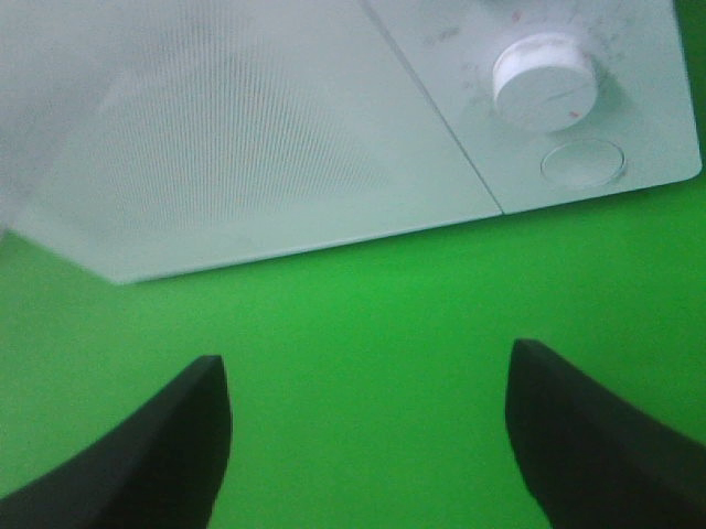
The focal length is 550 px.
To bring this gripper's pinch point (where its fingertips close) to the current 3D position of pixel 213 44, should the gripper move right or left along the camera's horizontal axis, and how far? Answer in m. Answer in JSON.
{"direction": "left", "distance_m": 0.056}

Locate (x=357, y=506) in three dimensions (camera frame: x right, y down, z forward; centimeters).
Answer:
(0.2, 13.2, 28.0)

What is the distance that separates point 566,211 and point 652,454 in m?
0.250

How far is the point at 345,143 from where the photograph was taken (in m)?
0.258

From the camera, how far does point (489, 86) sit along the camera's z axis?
0.217 meters

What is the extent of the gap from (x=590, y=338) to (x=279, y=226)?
0.590ft

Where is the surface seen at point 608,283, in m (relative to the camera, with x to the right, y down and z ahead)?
(0.128, 0.020, 0.280)

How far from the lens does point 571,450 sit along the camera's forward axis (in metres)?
0.091

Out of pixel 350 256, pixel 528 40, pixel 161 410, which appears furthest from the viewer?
pixel 350 256

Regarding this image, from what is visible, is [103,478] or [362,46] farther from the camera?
[362,46]

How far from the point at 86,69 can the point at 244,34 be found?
0.083 metres

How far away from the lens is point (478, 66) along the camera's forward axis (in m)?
0.209

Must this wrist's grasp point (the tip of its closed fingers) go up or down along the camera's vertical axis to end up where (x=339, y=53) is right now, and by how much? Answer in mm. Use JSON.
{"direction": "up", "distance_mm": 105}

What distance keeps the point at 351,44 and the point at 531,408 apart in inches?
6.04

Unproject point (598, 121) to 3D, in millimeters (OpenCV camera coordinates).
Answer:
(98, -49, 223)

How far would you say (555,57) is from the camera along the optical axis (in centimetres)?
20.0

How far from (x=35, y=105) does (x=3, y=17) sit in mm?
52

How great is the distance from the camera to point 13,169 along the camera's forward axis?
327 mm

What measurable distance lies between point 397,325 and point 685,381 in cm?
14.8

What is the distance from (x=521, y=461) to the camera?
104 mm

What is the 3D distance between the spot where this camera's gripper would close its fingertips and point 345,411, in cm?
20.5

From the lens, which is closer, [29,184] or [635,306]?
[635,306]

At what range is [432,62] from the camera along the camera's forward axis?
0.211 metres

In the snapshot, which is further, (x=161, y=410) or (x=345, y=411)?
(x=345, y=411)

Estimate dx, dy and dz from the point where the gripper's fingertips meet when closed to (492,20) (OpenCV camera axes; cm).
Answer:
(4.8, -10.9, 7.3)

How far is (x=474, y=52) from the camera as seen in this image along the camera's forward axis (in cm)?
20.5

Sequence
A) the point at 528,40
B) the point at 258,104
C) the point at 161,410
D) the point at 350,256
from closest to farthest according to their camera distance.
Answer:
the point at 161,410, the point at 528,40, the point at 258,104, the point at 350,256
